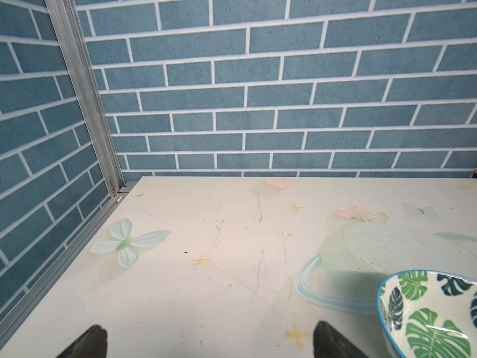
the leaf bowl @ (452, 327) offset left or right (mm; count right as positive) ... 221
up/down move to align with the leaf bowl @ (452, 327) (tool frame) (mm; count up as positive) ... -94
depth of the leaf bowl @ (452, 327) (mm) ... 194
